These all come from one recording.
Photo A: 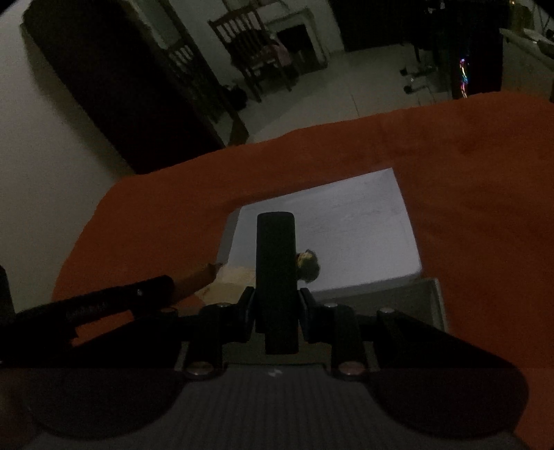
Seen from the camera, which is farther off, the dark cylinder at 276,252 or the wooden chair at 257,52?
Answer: The wooden chair.
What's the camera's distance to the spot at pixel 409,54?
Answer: 184.9 centimetres.
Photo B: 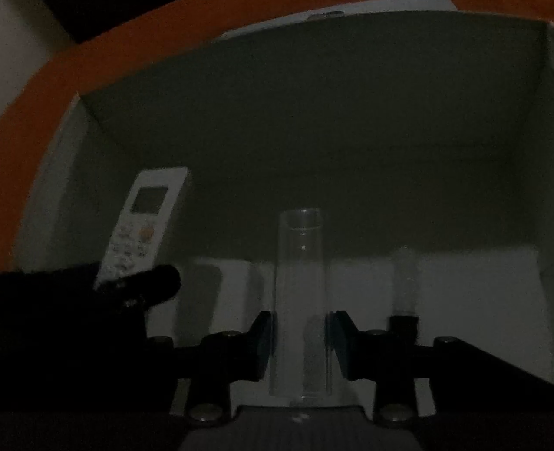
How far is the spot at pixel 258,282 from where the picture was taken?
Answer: 25.8 centimetres.
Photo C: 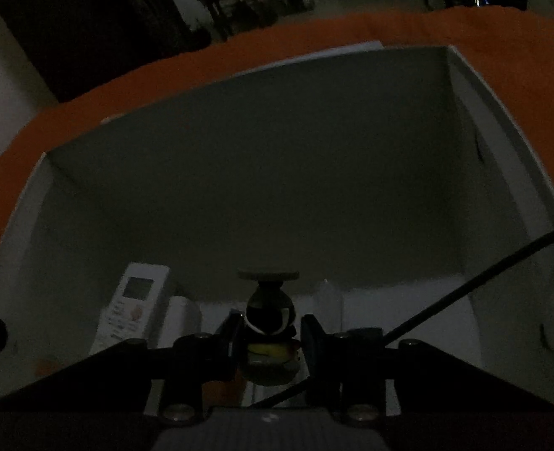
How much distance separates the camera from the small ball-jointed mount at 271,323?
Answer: 11.3 centimetres.
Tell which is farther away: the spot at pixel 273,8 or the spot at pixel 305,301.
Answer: The spot at pixel 273,8.
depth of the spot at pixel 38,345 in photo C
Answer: 18.6 centimetres.
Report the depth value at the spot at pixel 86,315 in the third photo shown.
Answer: 25.0 centimetres.
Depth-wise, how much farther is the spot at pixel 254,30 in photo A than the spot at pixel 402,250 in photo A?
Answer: 139.3 centimetres.
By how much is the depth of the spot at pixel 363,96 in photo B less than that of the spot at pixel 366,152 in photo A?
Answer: 36.9 centimetres.
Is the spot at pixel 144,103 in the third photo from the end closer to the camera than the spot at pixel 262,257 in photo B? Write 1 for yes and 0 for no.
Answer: 0
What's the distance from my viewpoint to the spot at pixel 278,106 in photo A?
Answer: 207.2 centimetres.
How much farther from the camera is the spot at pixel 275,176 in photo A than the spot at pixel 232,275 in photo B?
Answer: 40.4 centimetres.
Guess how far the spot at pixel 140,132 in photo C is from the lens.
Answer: 21.0 centimetres.
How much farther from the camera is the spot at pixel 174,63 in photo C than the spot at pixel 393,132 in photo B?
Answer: 45.0 centimetres.
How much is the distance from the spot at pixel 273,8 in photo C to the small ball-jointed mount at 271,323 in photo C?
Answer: 281.3 centimetres.
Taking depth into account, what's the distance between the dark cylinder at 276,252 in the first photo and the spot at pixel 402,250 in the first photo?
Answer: 33.7 centimetres.
